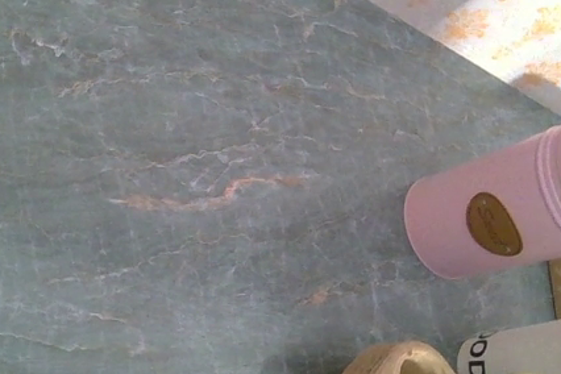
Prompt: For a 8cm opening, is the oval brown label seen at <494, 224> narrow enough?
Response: yes

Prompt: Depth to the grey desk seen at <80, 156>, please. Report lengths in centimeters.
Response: 35.6cm.

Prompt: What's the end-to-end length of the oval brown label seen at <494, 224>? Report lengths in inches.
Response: It's 2.2in long.

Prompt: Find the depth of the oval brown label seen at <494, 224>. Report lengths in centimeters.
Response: Its depth is about 42.0cm.

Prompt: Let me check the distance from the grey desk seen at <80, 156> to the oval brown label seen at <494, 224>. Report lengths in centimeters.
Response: Best guess: 32.8cm.

